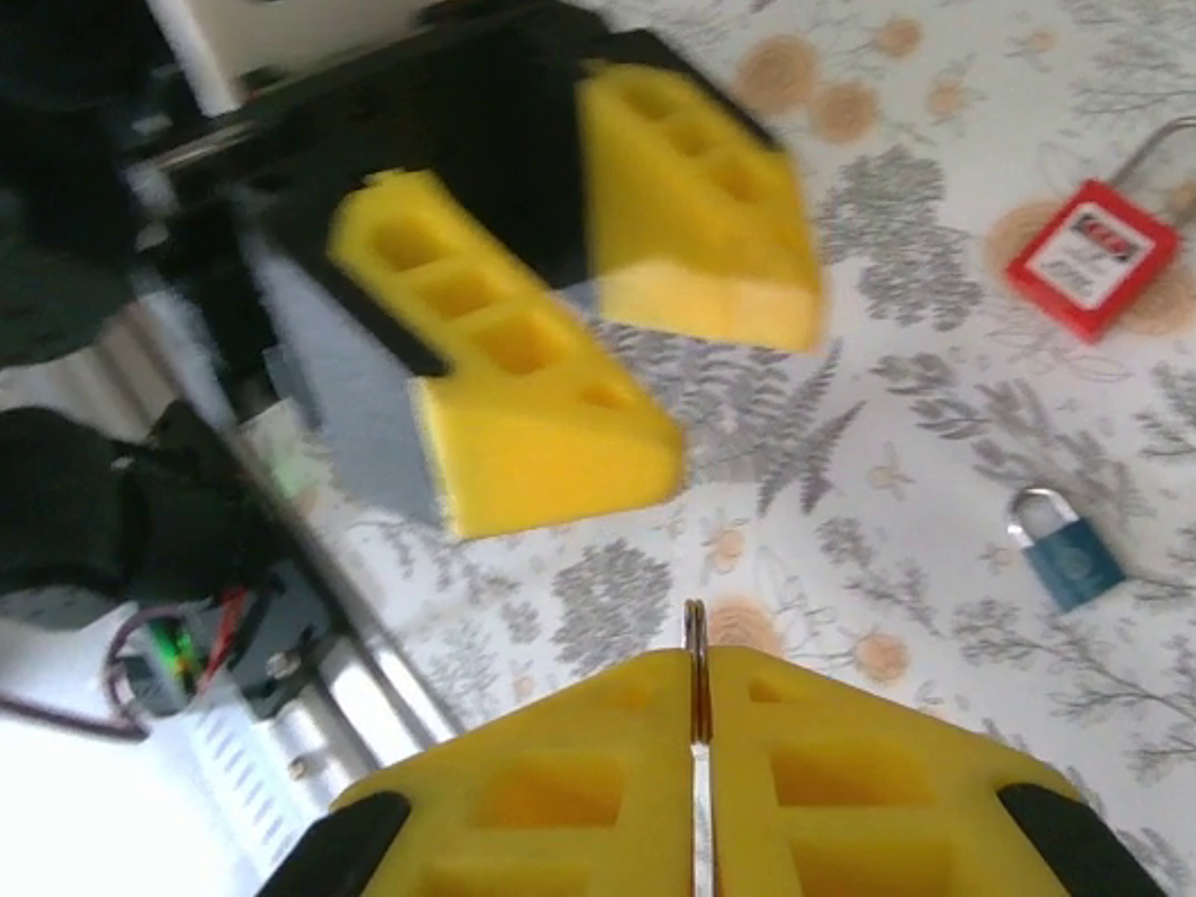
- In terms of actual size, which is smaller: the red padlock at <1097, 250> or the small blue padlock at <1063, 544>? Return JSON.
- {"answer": "small blue padlock"}
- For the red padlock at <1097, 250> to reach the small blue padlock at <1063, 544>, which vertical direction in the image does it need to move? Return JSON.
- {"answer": "down"}
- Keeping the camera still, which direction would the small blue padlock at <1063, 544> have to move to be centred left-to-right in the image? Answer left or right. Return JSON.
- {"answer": "left"}
